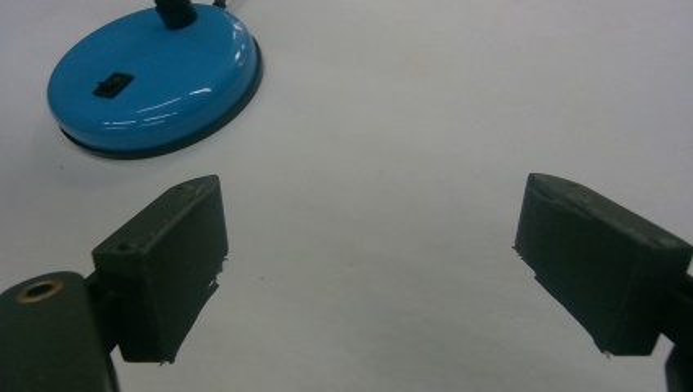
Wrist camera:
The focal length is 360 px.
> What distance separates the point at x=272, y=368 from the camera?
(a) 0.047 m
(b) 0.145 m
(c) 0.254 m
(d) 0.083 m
(b) 0.145 m
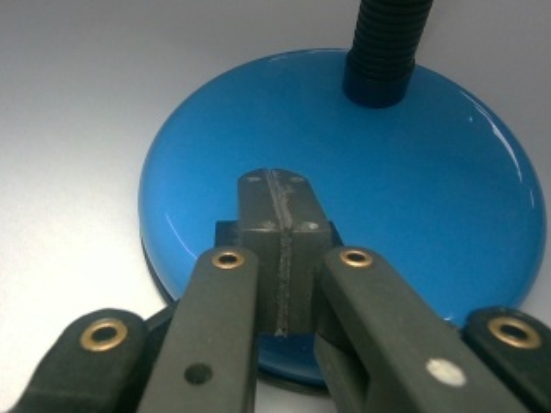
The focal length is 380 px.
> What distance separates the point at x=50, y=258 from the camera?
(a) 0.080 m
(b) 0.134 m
(b) 0.134 m
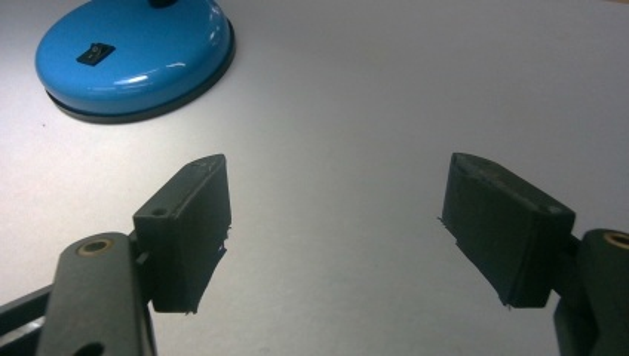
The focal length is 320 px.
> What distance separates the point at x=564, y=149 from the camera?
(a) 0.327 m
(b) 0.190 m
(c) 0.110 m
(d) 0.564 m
(b) 0.190 m
